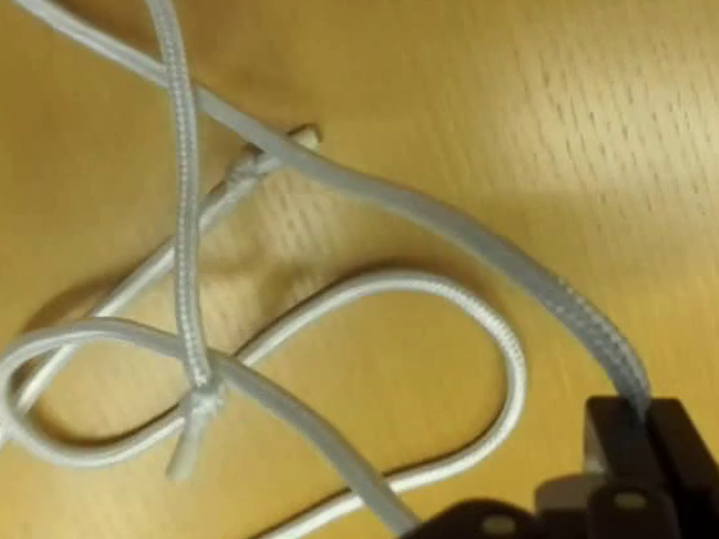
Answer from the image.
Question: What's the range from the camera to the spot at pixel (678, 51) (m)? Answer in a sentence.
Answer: In this image, the depth of the spot at pixel (678, 51) is roughly 0.27 meters.

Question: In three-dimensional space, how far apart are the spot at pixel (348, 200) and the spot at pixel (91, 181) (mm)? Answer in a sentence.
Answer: In the real scene, the spot at pixel (348, 200) and the spot at pixel (91, 181) are separated by 75 millimeters, point to point.

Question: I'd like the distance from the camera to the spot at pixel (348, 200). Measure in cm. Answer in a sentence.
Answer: The spot at pixel (348, 200) sits 29 centimeters from the camera.

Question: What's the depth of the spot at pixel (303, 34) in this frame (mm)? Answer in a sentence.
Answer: The depth of the spot at pixel (303, 34) is 278 millimeters.

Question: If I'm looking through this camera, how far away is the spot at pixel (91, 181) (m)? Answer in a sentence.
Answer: Seen from the camera, the spot at pixel (91, 181) lies at a depth of 0.29 meters.

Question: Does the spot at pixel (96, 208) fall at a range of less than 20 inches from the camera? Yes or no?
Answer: yes

